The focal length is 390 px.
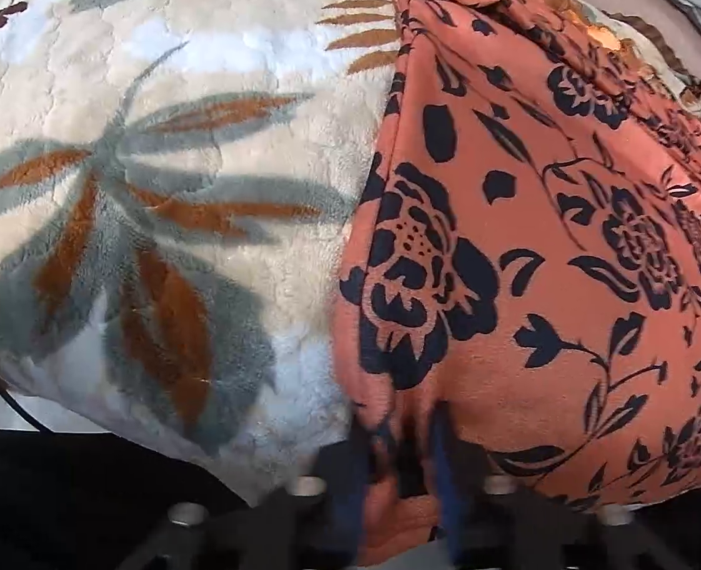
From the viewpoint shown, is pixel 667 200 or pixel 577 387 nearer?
pixel 577 387

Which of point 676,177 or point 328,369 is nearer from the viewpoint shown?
point 328,369

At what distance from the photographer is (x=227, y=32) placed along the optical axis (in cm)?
13.9

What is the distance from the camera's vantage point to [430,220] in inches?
4.70

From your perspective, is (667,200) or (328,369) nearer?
(328,369)

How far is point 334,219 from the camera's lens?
0.389ft

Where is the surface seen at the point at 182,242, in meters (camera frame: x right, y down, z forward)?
(-0.050, -0.013, 0.106)

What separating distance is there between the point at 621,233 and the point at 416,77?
124mm

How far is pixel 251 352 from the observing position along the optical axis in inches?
4.21

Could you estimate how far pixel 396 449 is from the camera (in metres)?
0.10

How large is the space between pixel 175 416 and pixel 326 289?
61mm

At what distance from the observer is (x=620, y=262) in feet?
0.49

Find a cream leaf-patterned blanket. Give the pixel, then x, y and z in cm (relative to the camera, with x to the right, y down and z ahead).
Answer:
(117, 166), at (-7.8, -4.0, 10.6)

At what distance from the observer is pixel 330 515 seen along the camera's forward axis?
0.07m

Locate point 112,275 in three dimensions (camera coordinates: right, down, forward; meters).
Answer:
(-0.072, -0.004, 0.099)

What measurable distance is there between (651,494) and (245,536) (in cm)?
23.1

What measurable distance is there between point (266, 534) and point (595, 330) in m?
0.14

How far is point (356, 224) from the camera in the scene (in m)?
0.11
